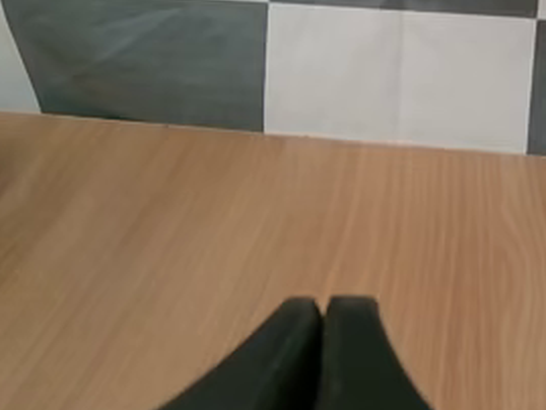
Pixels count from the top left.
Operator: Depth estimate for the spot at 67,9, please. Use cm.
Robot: Roughly 48.6 cm from the viewpoint.
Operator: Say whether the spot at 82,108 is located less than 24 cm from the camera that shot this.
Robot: No
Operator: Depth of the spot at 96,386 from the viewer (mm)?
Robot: About 322 mm from the camera.
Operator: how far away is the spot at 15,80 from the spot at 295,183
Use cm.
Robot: approx 19.7 cm
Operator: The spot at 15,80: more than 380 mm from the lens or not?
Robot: Yes
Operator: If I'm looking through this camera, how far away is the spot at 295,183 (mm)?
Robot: 436 mm, roughly.
